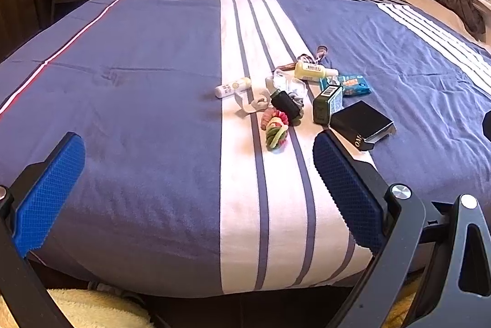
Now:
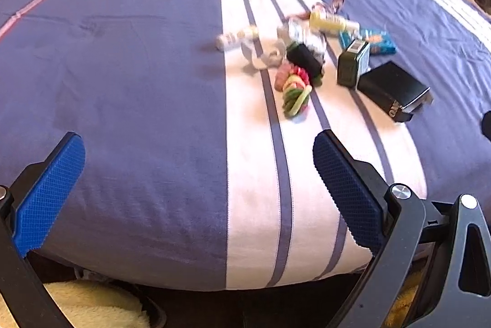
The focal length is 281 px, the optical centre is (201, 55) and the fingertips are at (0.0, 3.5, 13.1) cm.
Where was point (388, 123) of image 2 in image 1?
[355, 152]
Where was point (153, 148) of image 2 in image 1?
[165, 171]
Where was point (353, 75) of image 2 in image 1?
[326, 115]
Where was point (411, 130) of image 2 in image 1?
[374, 157]
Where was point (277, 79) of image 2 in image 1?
[262, 120]
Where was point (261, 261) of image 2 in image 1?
[247, 258]
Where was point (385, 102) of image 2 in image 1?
[351, 136]
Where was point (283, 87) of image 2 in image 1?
[266, 126]
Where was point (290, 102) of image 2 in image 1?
[270, 138]
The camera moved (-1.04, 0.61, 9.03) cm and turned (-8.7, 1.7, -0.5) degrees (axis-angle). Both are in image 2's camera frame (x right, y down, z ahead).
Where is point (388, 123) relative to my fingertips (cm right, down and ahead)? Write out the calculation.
Same point in image 1: (355, 152)
Lens distortion: too large to triangulate
Depth ≈ 25.0 cm
Right of the camera ≈ 20.4 cm
Down from the camera ≈ 7.4 cm
Offset = (right, down, depth) - fingertips = (20.4, 7.4, 25.0) - (0.0, 3.5, 13.1) = (20.4, 3.9, 11.9) cm
Is that point where the fingertips would close? no
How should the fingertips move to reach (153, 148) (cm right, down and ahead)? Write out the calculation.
Same point in image 1: (165, 171)
Lens distortion: too large to triangulate
Depth ≈ 24.3 cm
Right of the camera ≈ -4.4 cm
Down from the camera ≈ 8.5 cm
Offset = (right, down, depth) - fingertips = (-4.4, 8.5, 24.3) - (0.0, 3.5, 13.1) = (-4.4, 5.0, 11.2) cm
Is that point where the fingertips would close? no
